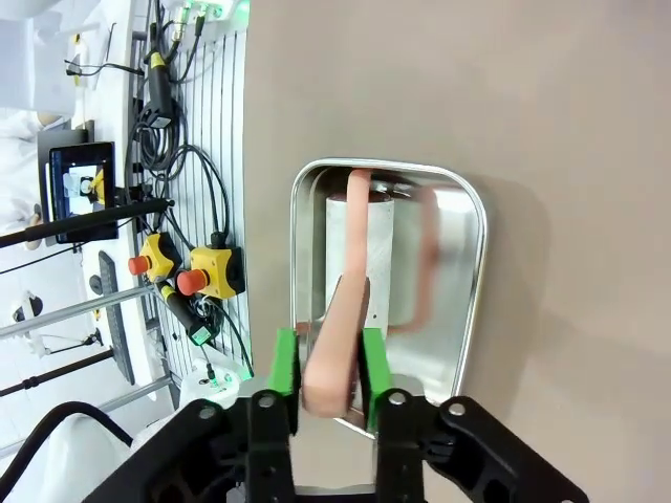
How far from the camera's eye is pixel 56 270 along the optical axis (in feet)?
3.745

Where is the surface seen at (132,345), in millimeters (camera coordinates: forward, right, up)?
(956, -581, -248)

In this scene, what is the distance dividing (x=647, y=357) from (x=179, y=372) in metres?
0.977

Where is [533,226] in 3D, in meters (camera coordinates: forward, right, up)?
(0.206, 0.117, 0.019)

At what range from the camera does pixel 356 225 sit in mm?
202

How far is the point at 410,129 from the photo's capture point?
0.242m

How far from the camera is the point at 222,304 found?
2.247 feet

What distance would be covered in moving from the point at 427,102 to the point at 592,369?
20.4cm

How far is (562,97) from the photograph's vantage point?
17.7 centimetres

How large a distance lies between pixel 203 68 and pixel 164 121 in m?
0.125

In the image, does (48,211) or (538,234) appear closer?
(538,234)

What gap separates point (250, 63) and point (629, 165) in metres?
0.317

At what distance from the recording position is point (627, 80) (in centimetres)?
14.9

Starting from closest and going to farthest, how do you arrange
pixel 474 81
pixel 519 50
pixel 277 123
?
pixel 519 50 < pixel 474 81 < pixel 277 123

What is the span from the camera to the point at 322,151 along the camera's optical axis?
290mm

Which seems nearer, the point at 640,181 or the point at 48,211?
the point at 640,181

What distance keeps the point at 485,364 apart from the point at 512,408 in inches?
1.56

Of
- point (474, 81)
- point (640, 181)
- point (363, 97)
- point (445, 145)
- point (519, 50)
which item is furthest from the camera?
point (363, 97)

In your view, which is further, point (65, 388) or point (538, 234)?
point (65, 388)

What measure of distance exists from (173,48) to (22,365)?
1294mm

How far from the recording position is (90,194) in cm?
77.3

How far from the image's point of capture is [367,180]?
206 millimetres

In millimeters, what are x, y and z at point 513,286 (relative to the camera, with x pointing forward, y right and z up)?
(221, 111, -18)
